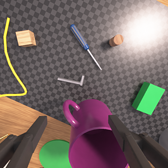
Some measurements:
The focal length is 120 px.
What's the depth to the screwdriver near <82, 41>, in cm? approx. 23.3 cm
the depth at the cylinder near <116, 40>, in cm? approx. 21.6 cm
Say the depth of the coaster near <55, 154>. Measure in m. approx. 0.291 m
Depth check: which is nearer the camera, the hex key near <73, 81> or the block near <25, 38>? the block
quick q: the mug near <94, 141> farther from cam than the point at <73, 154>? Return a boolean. true
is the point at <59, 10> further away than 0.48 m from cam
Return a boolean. false
